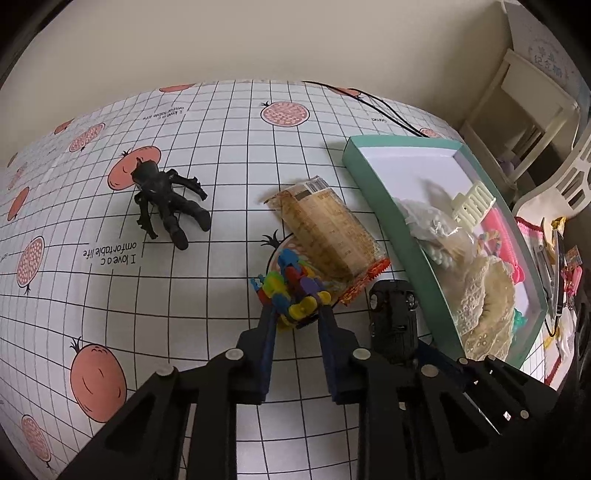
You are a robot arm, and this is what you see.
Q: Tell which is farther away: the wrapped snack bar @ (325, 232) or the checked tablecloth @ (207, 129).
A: the checked tablecloth
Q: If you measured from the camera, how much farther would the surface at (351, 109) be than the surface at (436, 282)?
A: about 14.3 centimeters
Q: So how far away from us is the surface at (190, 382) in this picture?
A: about 6.6 centimeters
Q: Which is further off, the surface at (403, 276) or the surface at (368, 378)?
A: the surface at (403, 276)
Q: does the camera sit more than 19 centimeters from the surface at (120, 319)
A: no
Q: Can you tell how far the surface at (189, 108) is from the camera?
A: about 24.1 centimeters
